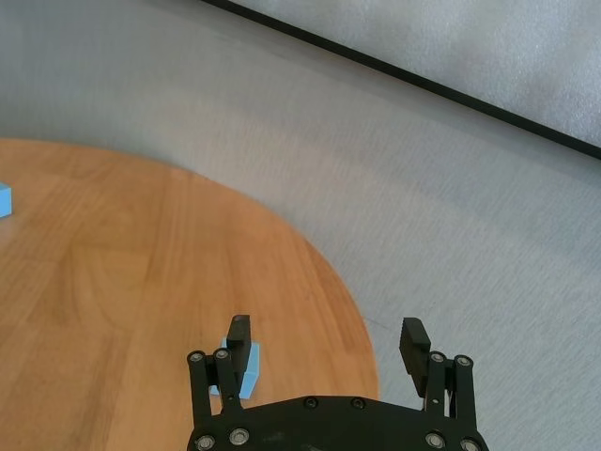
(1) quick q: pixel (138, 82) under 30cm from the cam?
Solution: No
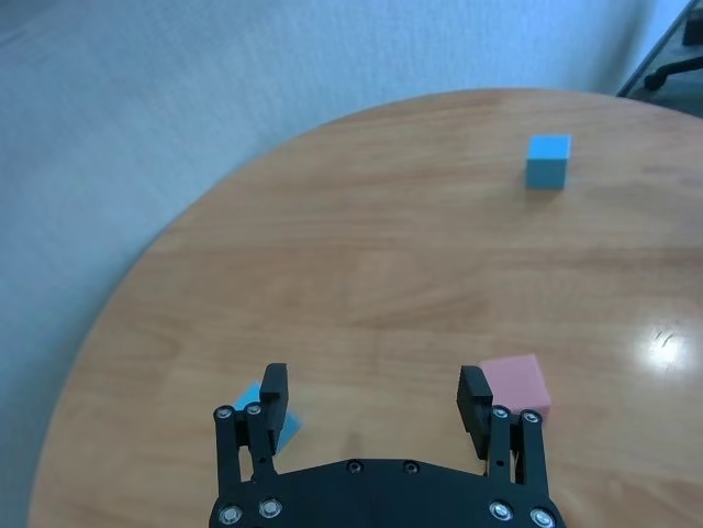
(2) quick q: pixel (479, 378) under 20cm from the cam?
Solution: Yes
